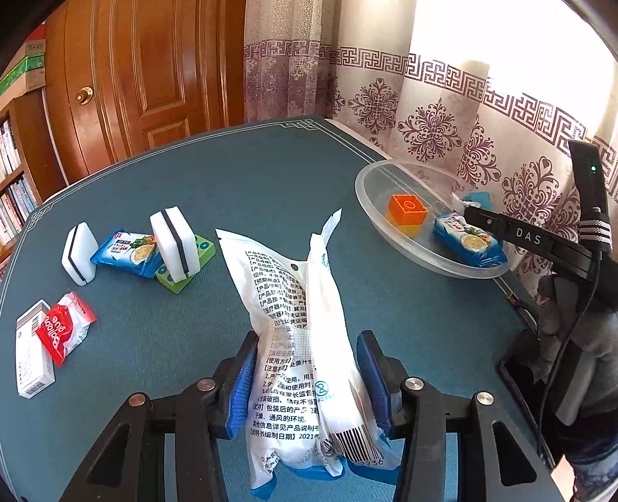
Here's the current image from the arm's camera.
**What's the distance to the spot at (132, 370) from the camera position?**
Estimated at 14.8cm.

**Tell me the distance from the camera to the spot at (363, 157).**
41.2cm, roughly.

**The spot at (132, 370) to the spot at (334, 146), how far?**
Approximately 45.3cm.

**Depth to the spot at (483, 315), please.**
I'd estimate 20.6cm.

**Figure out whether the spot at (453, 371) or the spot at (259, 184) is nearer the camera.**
The spot at (453, 371), by the look of it.

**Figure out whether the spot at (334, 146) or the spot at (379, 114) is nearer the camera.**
It looks like the spot at (334, 146) is nearer.

